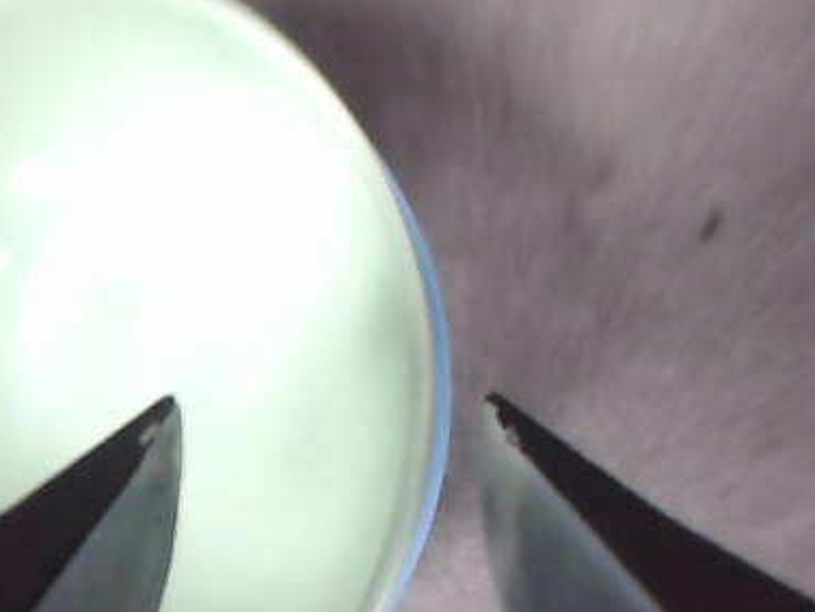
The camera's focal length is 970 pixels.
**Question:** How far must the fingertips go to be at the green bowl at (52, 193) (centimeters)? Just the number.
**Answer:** 10.0

